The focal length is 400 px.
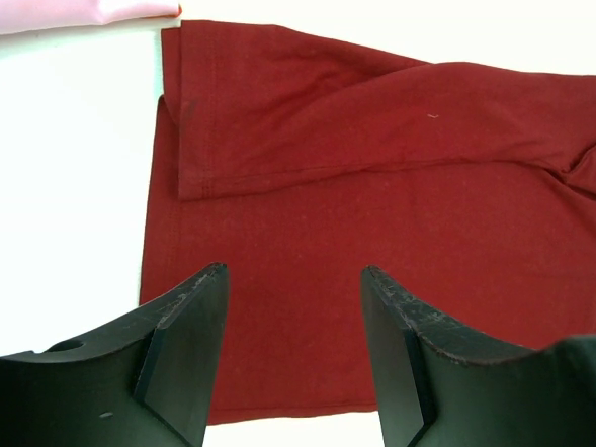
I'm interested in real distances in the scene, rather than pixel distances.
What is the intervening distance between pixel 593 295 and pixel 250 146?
410 mm

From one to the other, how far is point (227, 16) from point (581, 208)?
411 millimetres

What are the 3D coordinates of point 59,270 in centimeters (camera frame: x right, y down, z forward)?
(-16.0, 3.2, 26.8)

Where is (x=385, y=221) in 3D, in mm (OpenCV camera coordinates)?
(78, -1, 351)

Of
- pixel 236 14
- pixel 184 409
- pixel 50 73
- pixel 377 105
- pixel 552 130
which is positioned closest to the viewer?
pixel 184 409

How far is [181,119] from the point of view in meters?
0.284

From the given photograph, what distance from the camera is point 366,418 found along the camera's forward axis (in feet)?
1.108

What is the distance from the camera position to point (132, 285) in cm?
28.2

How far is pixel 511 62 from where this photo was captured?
0.410 meters

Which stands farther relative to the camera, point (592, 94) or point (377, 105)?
point (592, 94)

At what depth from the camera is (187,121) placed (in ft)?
0.934

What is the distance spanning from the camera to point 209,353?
0.121 meters

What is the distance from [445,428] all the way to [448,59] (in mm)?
394

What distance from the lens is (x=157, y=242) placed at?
28.9cm

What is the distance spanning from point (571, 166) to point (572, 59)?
0.427 ft

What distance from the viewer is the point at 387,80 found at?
337 millimetres

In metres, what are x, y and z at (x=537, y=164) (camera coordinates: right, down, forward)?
(0.250, -0.062, 0.402)

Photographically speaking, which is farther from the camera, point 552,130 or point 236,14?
point 552,130

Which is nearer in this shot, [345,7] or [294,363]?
[294,363]

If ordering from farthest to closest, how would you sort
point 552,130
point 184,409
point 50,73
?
point 552,130
point 50,73
point 184,409

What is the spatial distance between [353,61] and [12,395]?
342mm

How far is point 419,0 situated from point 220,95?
22.7cm

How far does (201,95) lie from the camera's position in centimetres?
29.0
